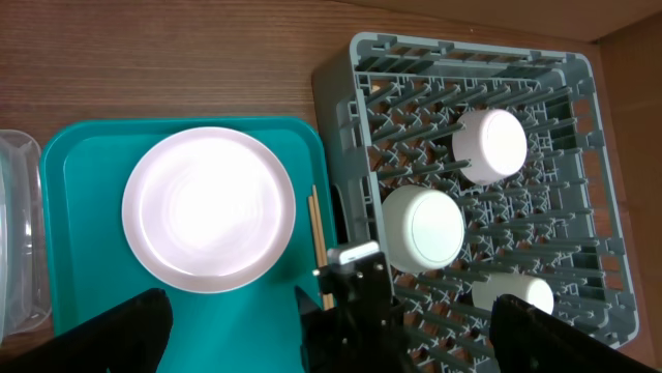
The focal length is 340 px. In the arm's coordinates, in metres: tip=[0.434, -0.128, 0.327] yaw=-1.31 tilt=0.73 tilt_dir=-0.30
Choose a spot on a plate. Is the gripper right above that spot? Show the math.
Plate: at (208, 201)
Spot straight below the gripper: (208, 251)
Offset right in the image ~ -0.003 m
Offset up in the image ~ 0.058 m
Image right, in the arm's axes = (cos(yaw), sin(yaw)) = (cos(-1.31), sin(-1.31)) = (0.258, -0.966)
Image up, in the arm's axes = (-sin(yaw), cos(yaw)) = (0.966, 0.258)
Move = offset right * image right + offset up * image up = -0.003 * (0.258, -0.966) + 0.058 * (0.966, 0.258) = (0.055, 0.018) m
Target = tip + move = (0.434, -0.128) + (0.055, 0.018) = (0.489, -0.110) m
Distance to move = sqrt(0.055**2 + 0.018**2) = 0.058 m
Lined up (within 0.02 m)? 0.058 >= 0.02, so no
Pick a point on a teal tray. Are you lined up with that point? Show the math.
Teal tray: at (235, 335)
Spot straight below the gripper: (208, 251)
Offset right in the image ~ 0.036 m
Offset up in the image ~ -0.097 m
Image right, in the arm's axes = (cos(yaw), sin(yaw)) = (cos(-1.31), sin(-1.31)) = (0.258, -0.966)
Image up, in the arm's axes = (-sin(yaw), cos(yaw)) = (0.966, 0.258)
Move = offset right * image right + offset up * image up = 0.036 * (0.258, -0.966) + (-0.097) * (0.966, 0.258) = (-0.084, -0.060) m
Target = tip + move = (0.434, -0.128) + (-0.084, -0.060) = (0.350, -0.188) m
Distance to move = sqrt((-0.084)**2 + (-0.060)**2) = 0.103 m
Lined up (within 0.02 m)? 0.103 >= 0.02, so no
